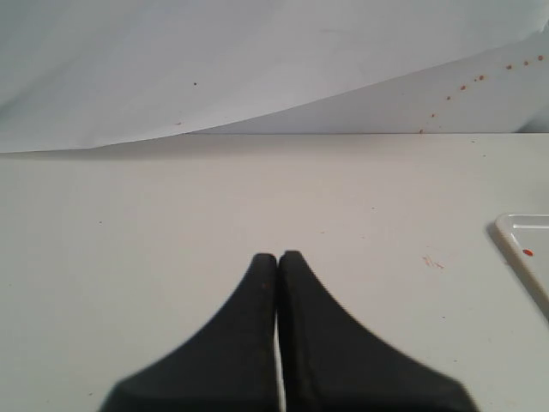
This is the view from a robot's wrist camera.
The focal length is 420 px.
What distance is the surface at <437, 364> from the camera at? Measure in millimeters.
324

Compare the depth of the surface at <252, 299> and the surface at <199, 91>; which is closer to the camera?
surface at <252, 299>

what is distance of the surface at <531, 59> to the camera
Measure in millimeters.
645

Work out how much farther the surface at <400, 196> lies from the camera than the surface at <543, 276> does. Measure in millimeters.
129

